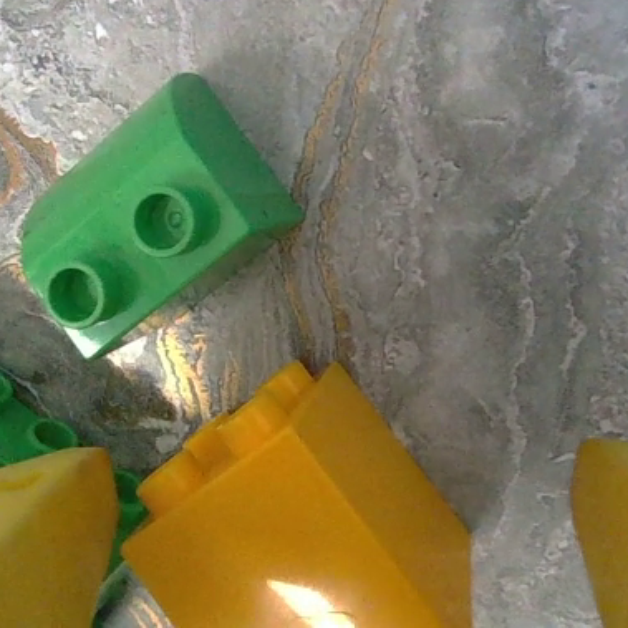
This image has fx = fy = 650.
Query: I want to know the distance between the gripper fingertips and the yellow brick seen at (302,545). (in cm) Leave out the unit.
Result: 1.3
